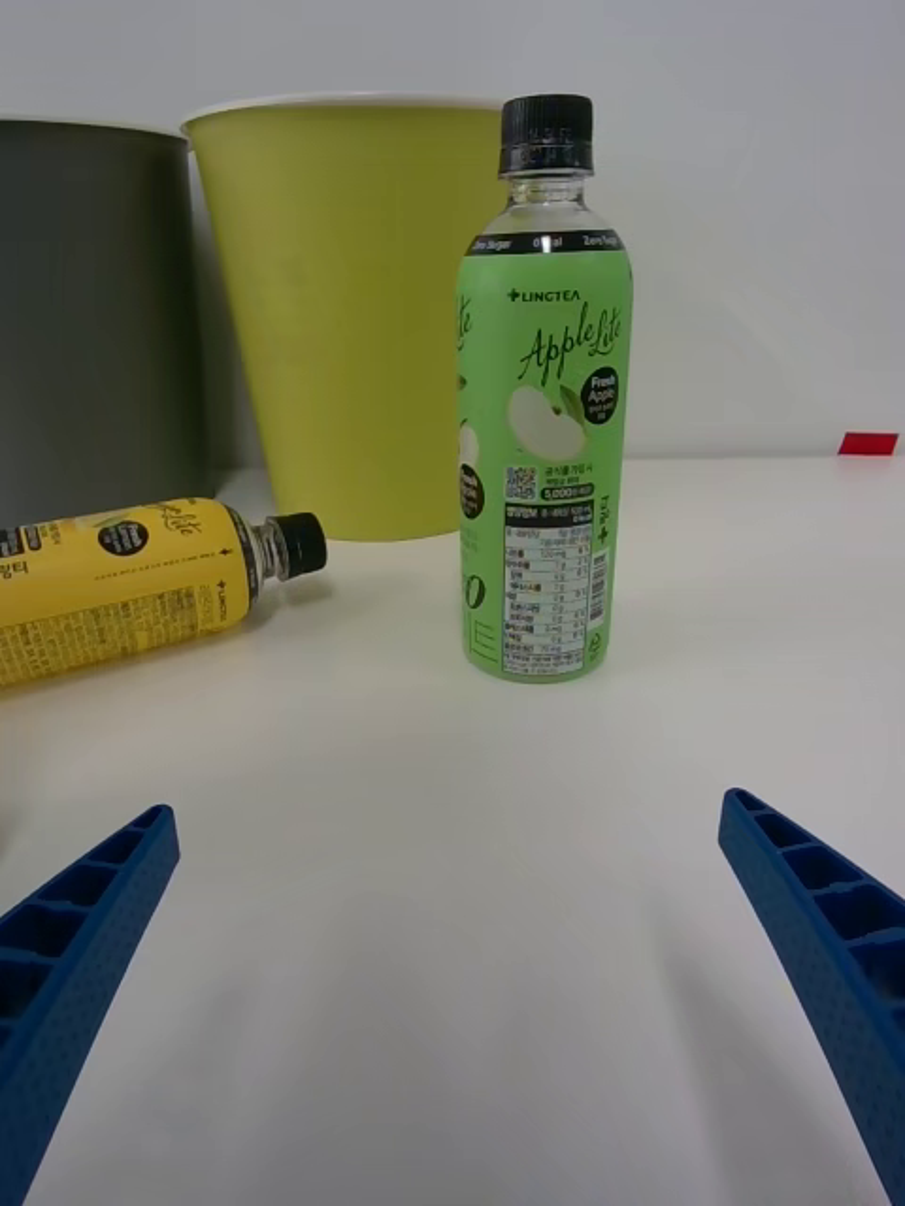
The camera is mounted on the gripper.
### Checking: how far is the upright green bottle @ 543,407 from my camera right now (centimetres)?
About 25.3 centimetres.

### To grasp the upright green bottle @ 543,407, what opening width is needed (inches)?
About 2.3 inches.

